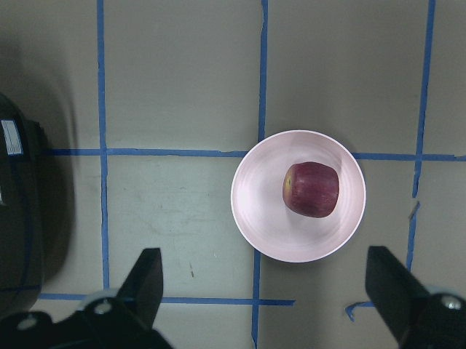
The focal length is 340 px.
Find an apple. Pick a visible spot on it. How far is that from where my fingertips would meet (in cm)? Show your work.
Where the fingertips would meet: pixel (263, 255), depth: about 15.9 cm
Apple: pixel (312, 190), depth: about 43.7 cm
Ahead = object depth - fingertip depth = 43.7 - 15.9 = 27.8 cm
Right of the fingertips: about 8.3 cm
Down from the fingertips: about -1.7 cm
Distance = sqrt(ahead^2 + right^2 + down^2) = sqrt(27.8^2 + 8.3^2 + (-1.7)^2) = 29.1 cm
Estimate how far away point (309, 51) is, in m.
0.498
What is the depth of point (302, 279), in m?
0.541
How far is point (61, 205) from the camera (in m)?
0.529
